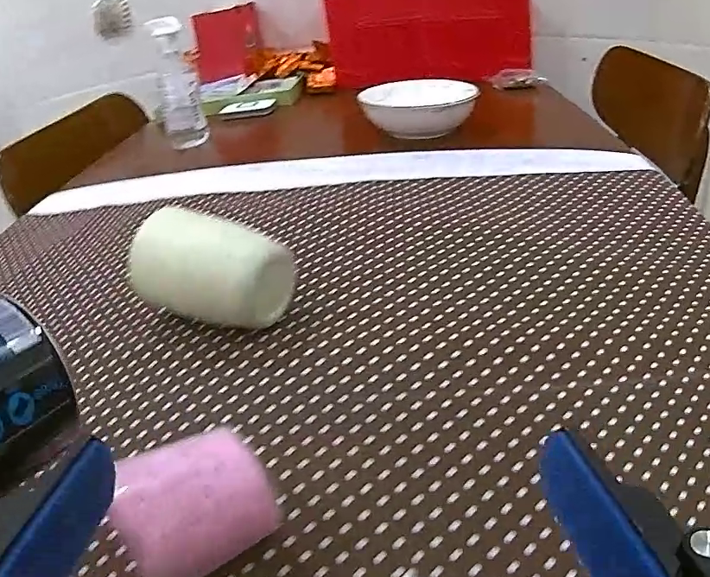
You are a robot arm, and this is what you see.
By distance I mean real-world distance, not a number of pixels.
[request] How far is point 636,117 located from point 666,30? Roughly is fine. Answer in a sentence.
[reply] The segment joining point 636,117 and point 666,30 has a length of 19 inches.
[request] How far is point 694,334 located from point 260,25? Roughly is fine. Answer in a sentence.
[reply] The segment joining point 694,334 and point 260,25 has a length of 46 inches.
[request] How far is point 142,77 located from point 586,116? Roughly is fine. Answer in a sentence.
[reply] The segment joining point 142,77 and point 586,116 has a length of 42 inches.
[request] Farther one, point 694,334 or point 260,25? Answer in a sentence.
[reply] Depth comparison of point 694,334 and point 260,25: the farther is point 260,25.
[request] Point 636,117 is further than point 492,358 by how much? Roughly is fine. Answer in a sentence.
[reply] In this image, point 636,117 is behind point 492,358 by roughly 20 inches.
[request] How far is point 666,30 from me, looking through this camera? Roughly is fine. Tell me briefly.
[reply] The image puts point 666,30 at a depth of 42 inches.
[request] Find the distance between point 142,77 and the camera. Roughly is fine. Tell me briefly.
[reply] The z-distance from the camera to point 142,77 is 48 inches.
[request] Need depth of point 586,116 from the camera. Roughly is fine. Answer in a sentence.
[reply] From the look of it, point 586,116 is 30 inches from the camera.
